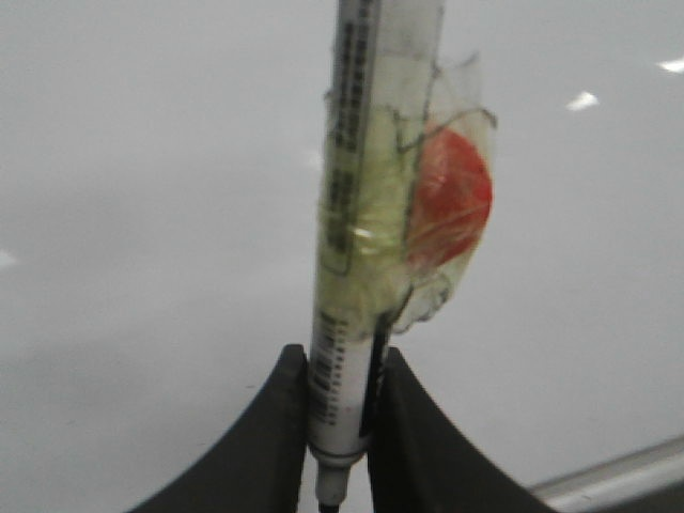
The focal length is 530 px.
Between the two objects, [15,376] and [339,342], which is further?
[15,376]

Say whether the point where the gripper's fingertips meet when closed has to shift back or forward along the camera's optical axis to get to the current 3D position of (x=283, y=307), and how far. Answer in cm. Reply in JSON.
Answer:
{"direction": "forward", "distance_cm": 10.1}

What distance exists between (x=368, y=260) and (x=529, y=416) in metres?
0.194

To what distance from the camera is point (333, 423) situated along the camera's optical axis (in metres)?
0.098

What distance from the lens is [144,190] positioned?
205 millimetres

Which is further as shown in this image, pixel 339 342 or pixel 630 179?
pixel 630 179

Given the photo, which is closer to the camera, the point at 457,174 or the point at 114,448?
the point at 457,174

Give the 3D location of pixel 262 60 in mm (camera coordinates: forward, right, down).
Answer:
(210, -32, -69)

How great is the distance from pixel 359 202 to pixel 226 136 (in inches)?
5.65

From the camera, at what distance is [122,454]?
0.212 metres

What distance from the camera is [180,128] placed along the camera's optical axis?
0.677 ft

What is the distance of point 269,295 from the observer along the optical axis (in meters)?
0.216

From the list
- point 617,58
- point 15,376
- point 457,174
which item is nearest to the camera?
point 457,174

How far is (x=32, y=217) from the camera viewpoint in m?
0.200

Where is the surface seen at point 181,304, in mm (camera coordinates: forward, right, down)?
(211, -64, 28)

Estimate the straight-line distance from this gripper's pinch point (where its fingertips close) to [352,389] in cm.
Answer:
2.3

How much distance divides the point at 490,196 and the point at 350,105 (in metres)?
0.032

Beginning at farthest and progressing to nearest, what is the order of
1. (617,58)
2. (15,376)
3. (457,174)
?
(617,58), (15,376), (457,174)

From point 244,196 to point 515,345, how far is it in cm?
13.7

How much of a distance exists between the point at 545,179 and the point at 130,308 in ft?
0.600

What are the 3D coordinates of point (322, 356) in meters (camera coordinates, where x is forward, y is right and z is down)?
(0.092, -0.004, 0.021)

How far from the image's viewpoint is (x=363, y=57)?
7.0cm

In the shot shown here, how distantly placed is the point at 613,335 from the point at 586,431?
4.7 centimetres

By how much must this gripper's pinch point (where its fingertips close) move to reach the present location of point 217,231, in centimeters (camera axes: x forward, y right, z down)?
(9.5, -5.0, -3.4)

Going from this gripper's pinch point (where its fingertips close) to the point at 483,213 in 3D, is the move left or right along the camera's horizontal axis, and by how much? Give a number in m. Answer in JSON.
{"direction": "right", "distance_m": 0.025}

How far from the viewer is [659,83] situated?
0.788 ft

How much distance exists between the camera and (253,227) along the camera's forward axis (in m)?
0.213
